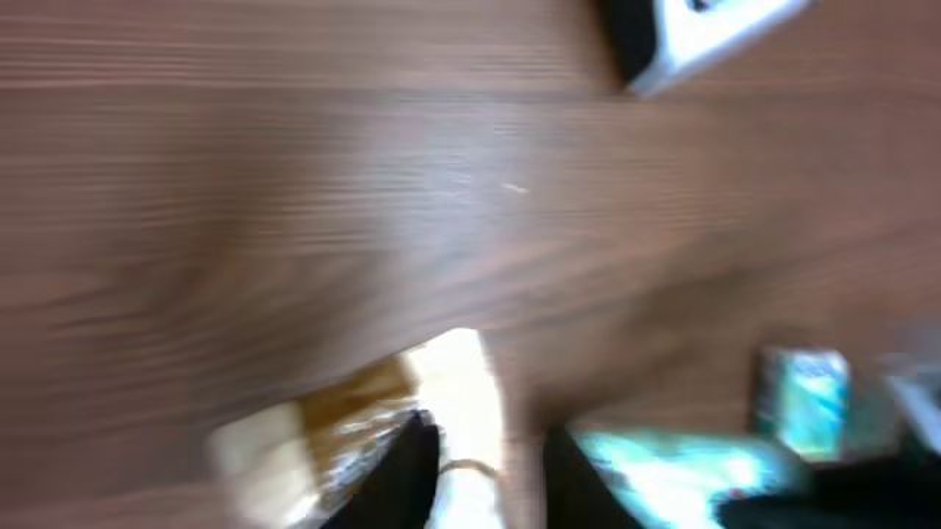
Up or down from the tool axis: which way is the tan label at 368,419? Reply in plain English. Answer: In the tool frame, pointing straight at the tan label at 368,419 requires the gripper to move down.
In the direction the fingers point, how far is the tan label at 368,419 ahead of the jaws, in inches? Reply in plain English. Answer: For the fingertips to be even with the tan label at 368,419, the arm must advance 5.0 in.
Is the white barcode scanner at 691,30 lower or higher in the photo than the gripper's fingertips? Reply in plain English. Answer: The white barcode scanner at 691,30 is higher in the photo.
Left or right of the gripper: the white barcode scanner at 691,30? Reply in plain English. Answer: To reach the white barcode scanner at 691,30, the hand has to go right.
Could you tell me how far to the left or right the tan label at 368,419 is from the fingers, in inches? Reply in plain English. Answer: Centering the tool tip on the tan label at 368,419 calls for a sideways translation of 2.2 in left.
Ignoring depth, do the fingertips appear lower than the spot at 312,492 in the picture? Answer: No.
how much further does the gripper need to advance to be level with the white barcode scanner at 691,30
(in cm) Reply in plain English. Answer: The axial distance from the jaws to the white barcode scanner at 691,30 is 18.7 cm.
